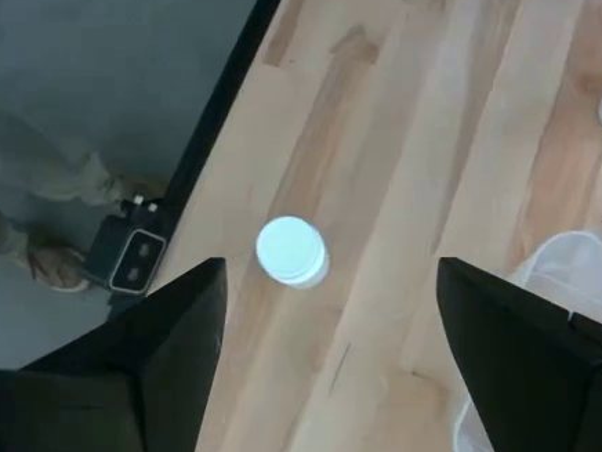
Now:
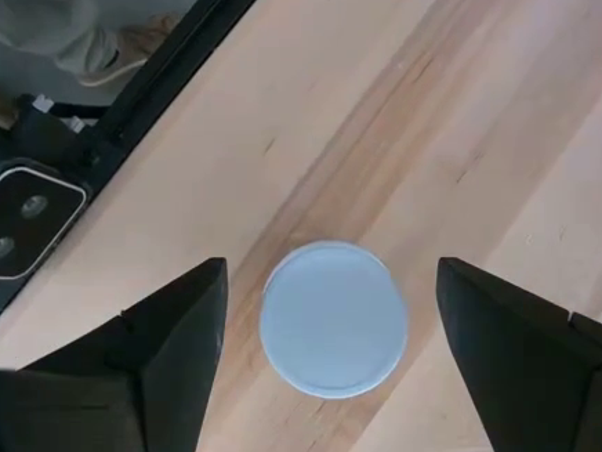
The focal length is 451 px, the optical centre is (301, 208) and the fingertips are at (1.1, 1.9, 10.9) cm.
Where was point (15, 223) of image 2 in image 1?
[138, 260]
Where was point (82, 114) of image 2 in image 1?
[151, 203]
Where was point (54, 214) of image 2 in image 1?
[152, 254]
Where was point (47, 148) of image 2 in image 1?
[145, 220]
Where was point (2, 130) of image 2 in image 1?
[123, 217]
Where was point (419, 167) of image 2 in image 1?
[330, 180]
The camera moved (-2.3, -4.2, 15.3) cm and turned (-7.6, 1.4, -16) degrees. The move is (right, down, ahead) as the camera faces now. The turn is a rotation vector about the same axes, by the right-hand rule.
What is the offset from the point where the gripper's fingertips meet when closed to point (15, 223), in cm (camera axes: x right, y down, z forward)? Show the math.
In image 1: (138, 260)
Lens distortion: small
Corrected for the turn = (138, 260) rotated by (7.6, -1.4, 16) degrees = (126, 152)
Parallax in x = 126 - 15 = 111 px
Pixels from centre = 126 - 301 = -175 px
Depth = (focal length * move right - pixels from centre * move ahead) / parallax = (451 * (-2.3) - (-175) * 15.3) / 111 = (-1037.3 - (-2677.5)) / 111 = 1640.2 / 111 = 14.8 cm
Right of the camera = (x - centre x) * depth / focal length = (15 - 301) * 14.8 / 451 = -9.4 cm
Down from the camera = (y - centre y) * depth / focal length = (223 - 208) * 14.8 / 451 = 0.5 cm
Offset = (right, down, depth) - fingertips = (-9.4, 0.5, 14.8) - (1.1, 1.9, 10.9) = (-10.5, -1.4, 3.9) cm
Would closing now pinch that exact spot? no
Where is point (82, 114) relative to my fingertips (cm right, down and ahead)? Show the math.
In image 1: (151, 203)
Lens distortion: small
Corrected for the turn = (151, 203) rotated by (7.6, -1.4, 16) degrees = (152, 99)
Parallax in x = 152 - 82 = 70 px
Pixels from centre = 152 - 301 = -149 px
Depth = (focal length * move right - pixels from centre * move ahead) / parallax = (451 * (-2.3) - (-149) * 15.3) / 70 = (-1037.3 - (-2279.7)) / 70 = 1242.4 / 70 = 17.7 cm
Right of the camera = (x - centre x) * depth / focal length = (82 - 301) * 17.7 / 451 = -8.6 cm
Down from the camera = (y - centre y) * depth / focal length = (114 - 208) * 17.7 / 451 = -3.7 cm
Offset = (right, down, depth) - fingertips = (-8.6, -3.7, 17.7) - (1.1, 1.9, 10.9) = (-9.7, -5.6, 6.8) cm
Would closing now pinch that exact spot? no
